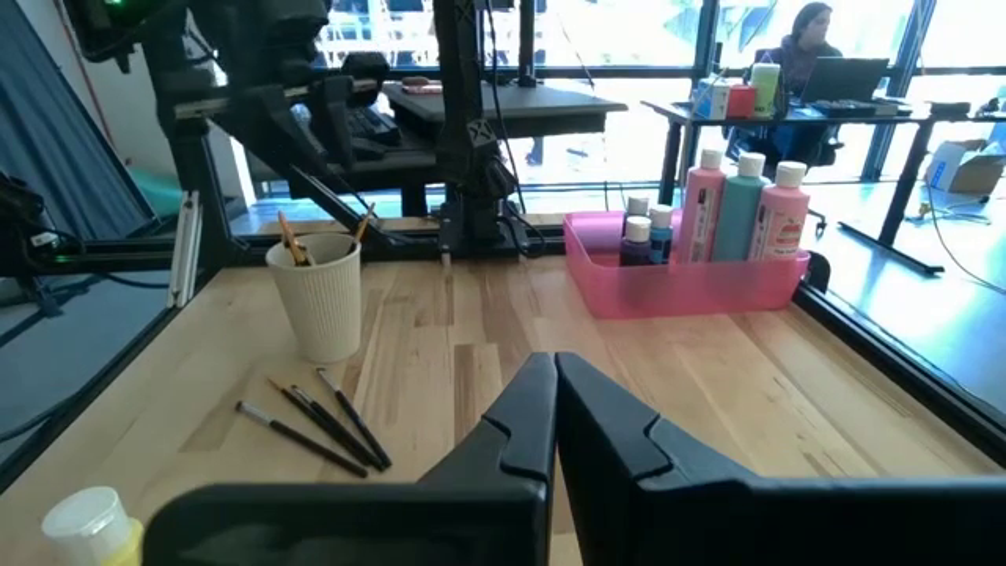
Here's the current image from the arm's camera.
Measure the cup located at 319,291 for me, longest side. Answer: 12.5 cm, roughly.
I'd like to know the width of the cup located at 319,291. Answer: The cup located at 319,291: about 6.9 cm.
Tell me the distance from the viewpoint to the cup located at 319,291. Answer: That's 45.0 cm.
